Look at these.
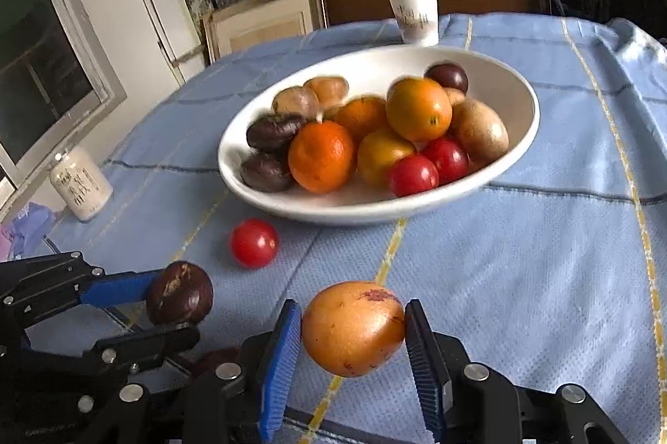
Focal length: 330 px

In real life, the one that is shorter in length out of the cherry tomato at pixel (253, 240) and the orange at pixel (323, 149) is the cherry tomato.
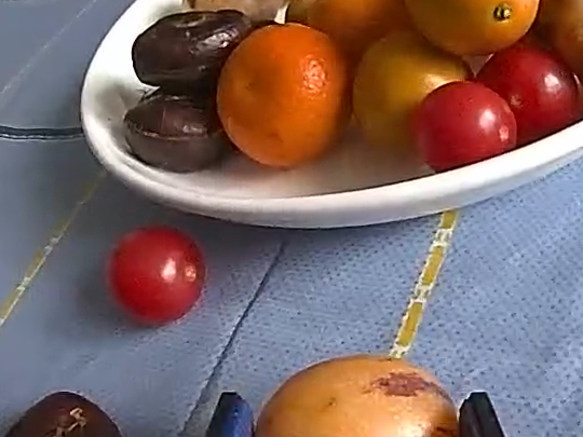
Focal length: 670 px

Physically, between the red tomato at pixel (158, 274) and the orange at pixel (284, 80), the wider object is the orange.
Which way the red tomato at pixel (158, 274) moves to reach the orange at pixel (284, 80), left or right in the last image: right.
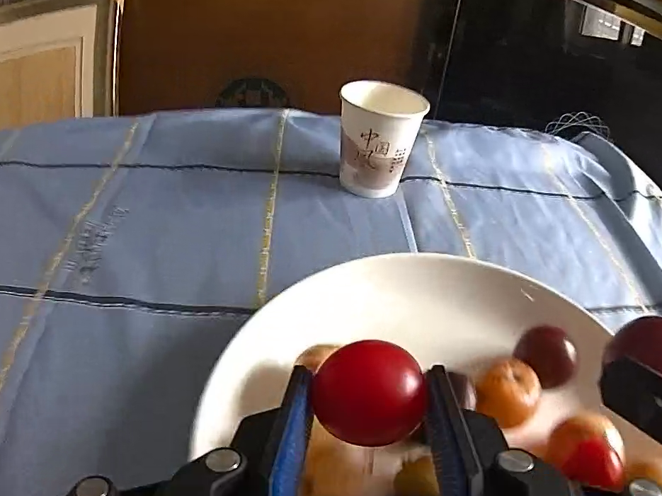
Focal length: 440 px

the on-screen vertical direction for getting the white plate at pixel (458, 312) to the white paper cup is up
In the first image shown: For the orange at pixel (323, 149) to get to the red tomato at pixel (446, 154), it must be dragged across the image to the right.
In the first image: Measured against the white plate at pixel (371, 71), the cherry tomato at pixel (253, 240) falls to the left in the image.
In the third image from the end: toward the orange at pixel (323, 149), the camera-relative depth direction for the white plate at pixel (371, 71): closer
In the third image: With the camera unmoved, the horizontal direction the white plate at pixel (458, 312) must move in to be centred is left.
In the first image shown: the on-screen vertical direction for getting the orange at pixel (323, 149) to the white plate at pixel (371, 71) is up
